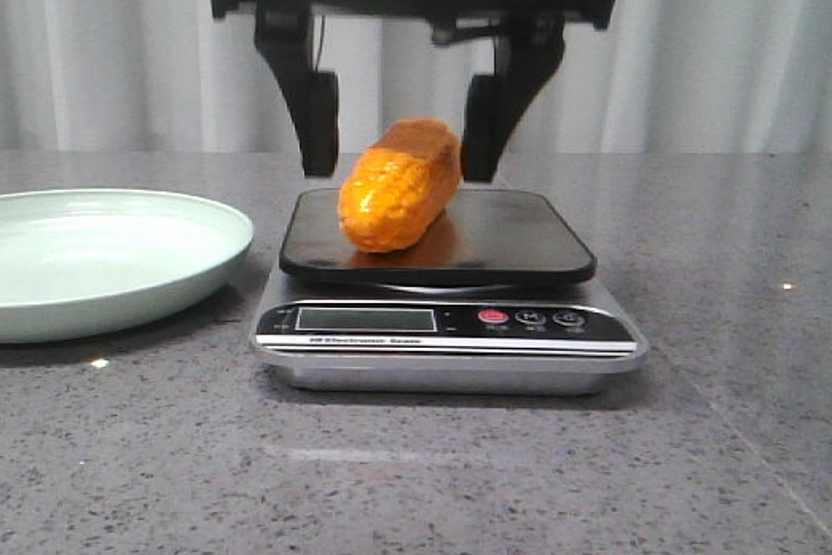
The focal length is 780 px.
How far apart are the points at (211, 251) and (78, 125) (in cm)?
40.1
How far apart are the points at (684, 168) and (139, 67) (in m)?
0.58
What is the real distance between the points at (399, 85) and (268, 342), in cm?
59.5
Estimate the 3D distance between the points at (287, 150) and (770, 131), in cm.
47.6
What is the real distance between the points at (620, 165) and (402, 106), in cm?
22.8
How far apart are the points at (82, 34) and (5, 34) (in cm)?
12.4
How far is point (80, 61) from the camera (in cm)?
73.8
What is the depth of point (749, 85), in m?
0.76
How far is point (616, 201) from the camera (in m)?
0.78
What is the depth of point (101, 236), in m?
0.47
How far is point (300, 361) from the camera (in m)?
0.28
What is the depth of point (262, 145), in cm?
81.6
